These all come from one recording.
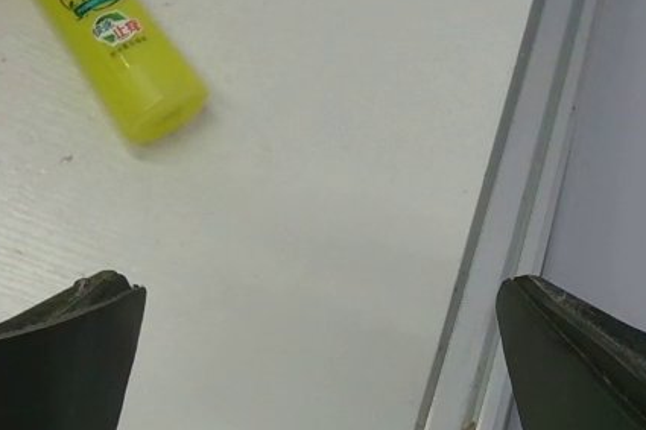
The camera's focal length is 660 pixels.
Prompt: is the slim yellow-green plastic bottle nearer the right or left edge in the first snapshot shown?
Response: Left

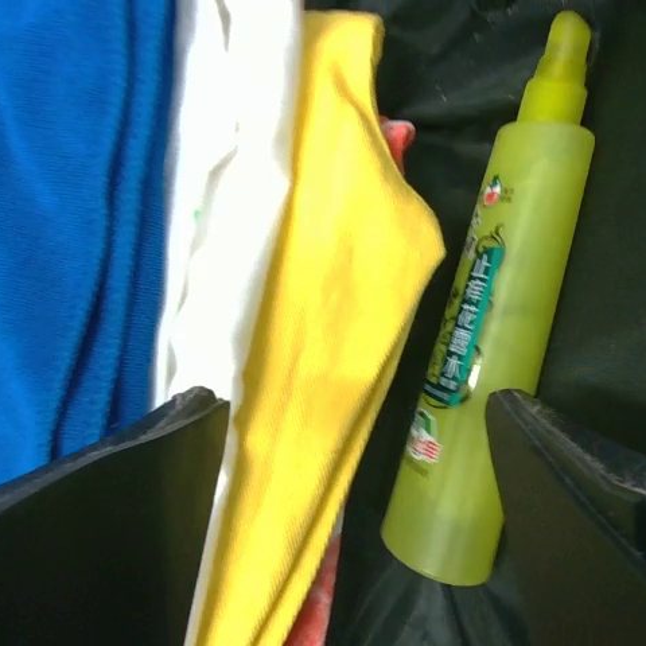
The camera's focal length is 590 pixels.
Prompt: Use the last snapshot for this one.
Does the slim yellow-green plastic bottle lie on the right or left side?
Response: Right

